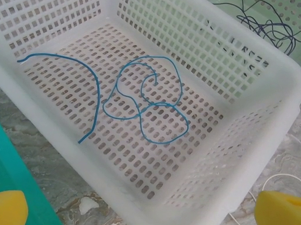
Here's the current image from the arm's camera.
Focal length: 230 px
how far to strafe and how far to raise or lower to aim at the white basket near (274, 71)
Answer in a sentence. Answer: To point right at the white basket near (274, 71), I need to shift 16.5 centimeters right and 0.4 centimeters up.
Is the gripper going to be short of the white basket near (274, 71) even after moving 50 centimeters in the direction it points? Answer: no
